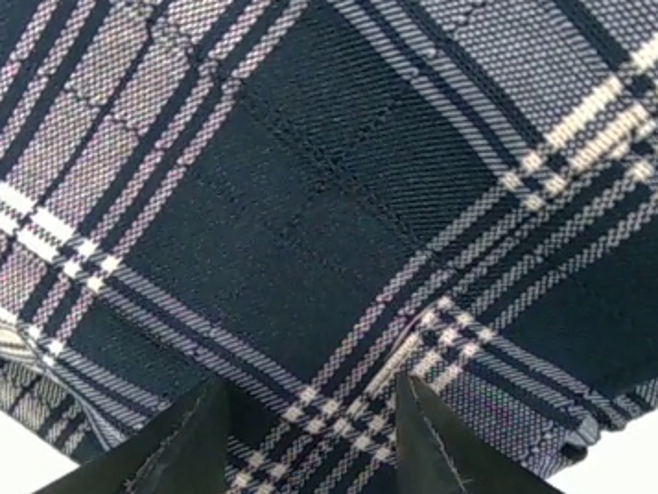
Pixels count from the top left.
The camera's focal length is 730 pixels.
### i need the depth for pixel (43, 8)
Roughly 13.4 centimetres

### If I'm looking through this camera, how far away is pixel (463, 65)?
Roughly 12.6 centimetres

### So how far away from us is pixel (568, 246) in this picture?
Roughly 13.3 centimetres

### Where along the depth axis is pixel (65, 225), counting from the camera?
Roughly 14.2 centimetres

### What distance separates pixel (235, 301) from the camera?
Roughly 14.2 centimetres

### Please estimate how far pixel (568, 246) lies from pixel (463, 65).
Roughly 3.8 centimetres

### how far away is pixel (235, 301) from pixel (70, 122)
Roughly 4.5 centimetres

